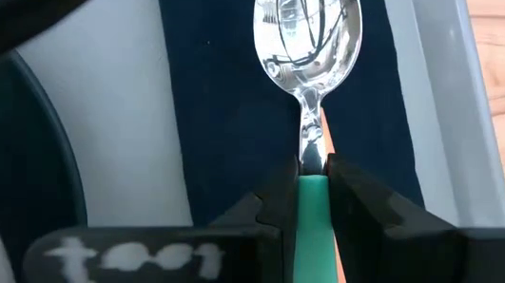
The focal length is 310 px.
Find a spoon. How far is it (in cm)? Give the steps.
Position in the image: (307, 10)
Edges: (259, 57), (356, 57)
Size in the image = 356 - 259 = 97 px
Real size ~ 3.6 cm
Depth = focal length * real size / size in the image = 310 * 3.6 / 97 = 11.5 cm
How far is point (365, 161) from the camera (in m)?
0.16
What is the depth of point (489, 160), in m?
0.18
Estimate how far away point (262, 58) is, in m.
0.12
